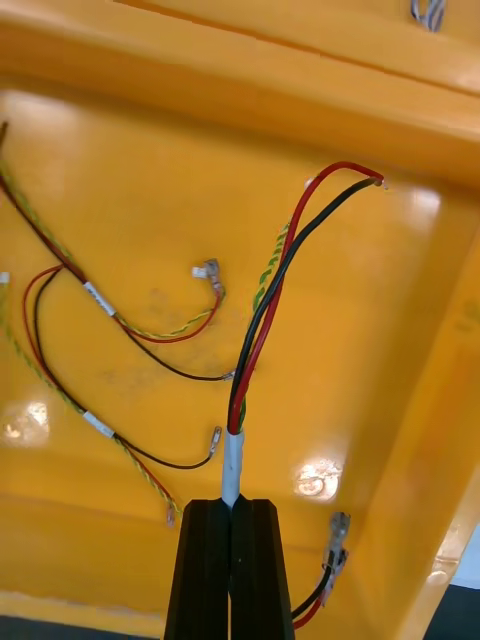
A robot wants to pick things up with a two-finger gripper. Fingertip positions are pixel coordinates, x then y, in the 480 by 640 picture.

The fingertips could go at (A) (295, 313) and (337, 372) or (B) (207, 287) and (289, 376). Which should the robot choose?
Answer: B

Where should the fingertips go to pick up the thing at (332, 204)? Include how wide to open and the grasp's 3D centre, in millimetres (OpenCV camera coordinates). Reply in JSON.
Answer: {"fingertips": [[218, 348], [339, 215]], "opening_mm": 63, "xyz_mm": [16, -12, 139]}

